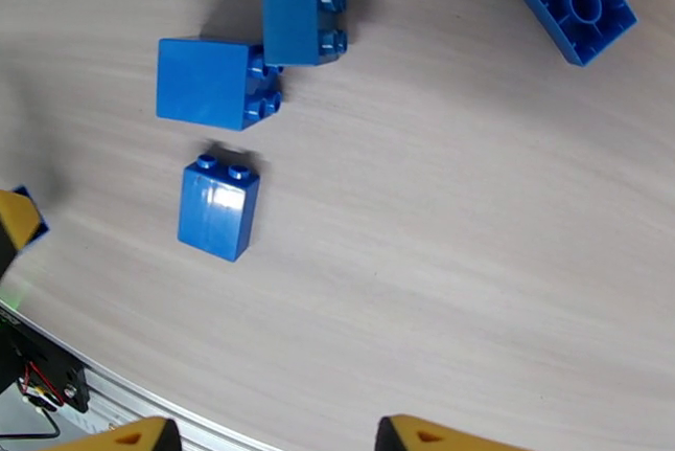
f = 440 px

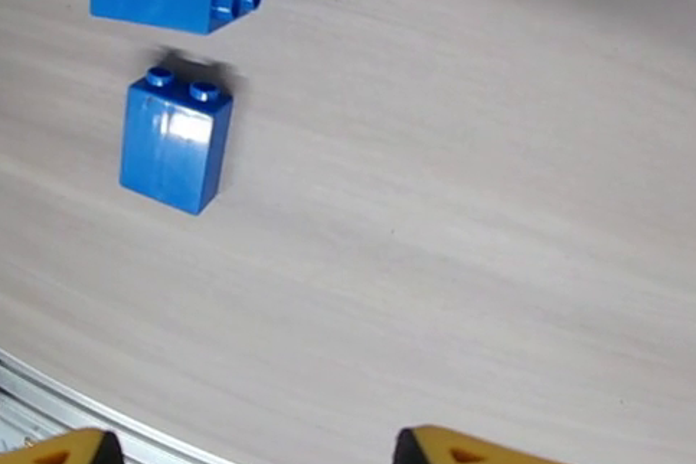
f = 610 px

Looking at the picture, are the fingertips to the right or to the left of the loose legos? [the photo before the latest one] Right
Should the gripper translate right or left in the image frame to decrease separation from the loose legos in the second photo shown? Left
